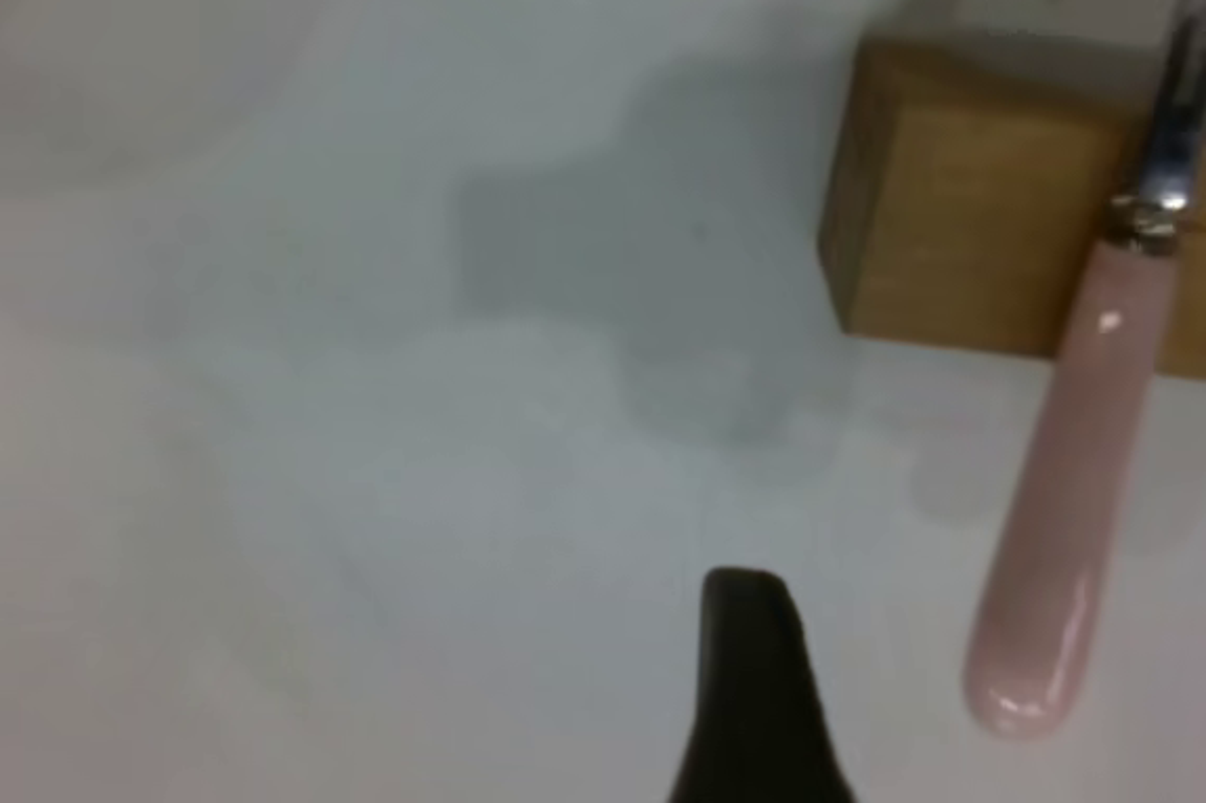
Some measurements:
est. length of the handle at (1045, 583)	2.2 in
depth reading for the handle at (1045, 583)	5.5 in
